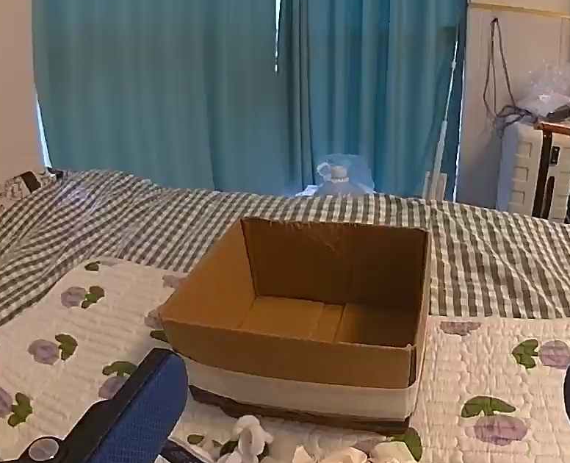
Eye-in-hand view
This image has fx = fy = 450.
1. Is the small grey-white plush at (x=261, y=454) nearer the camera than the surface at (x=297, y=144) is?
yes
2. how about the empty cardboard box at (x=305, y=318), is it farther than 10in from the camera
yes
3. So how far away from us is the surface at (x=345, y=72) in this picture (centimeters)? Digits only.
226.7
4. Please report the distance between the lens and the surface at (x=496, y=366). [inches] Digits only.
16.4
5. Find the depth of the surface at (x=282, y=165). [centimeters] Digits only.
247.7
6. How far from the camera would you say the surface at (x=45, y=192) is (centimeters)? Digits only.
92.3
